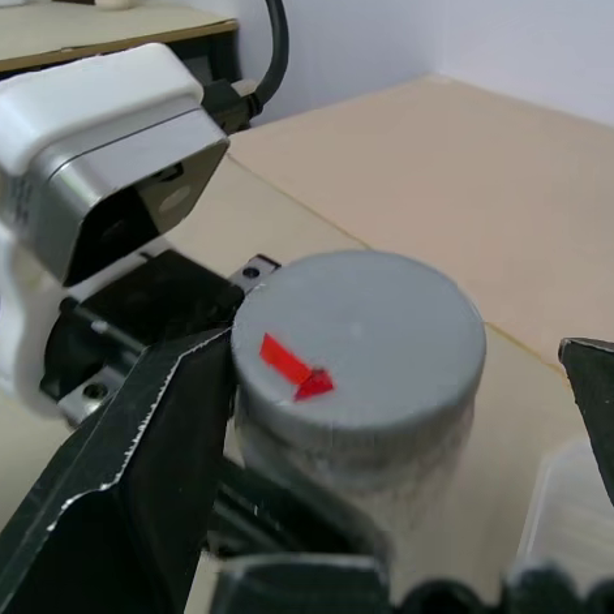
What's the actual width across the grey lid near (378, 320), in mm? 45 millimetres
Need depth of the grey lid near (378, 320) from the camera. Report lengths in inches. 3.8 inches
